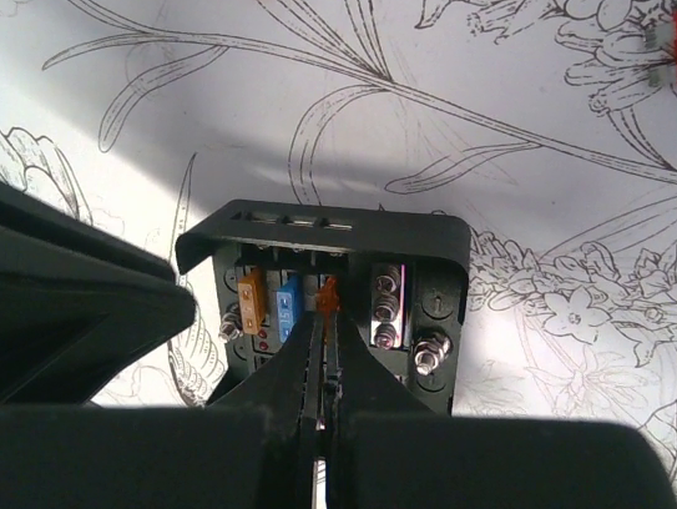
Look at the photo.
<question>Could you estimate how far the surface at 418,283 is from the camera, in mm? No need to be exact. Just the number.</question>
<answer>141</answer>
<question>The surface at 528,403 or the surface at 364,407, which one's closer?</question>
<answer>surface at 364,407</answer>
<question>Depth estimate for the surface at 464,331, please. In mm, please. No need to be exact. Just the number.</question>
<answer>174</answer>
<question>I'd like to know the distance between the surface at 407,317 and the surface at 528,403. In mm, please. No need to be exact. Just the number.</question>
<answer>69</answer>
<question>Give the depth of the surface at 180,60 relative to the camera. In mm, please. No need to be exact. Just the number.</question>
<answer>159</answer>
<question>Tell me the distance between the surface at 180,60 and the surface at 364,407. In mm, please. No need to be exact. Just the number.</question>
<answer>132</answer>
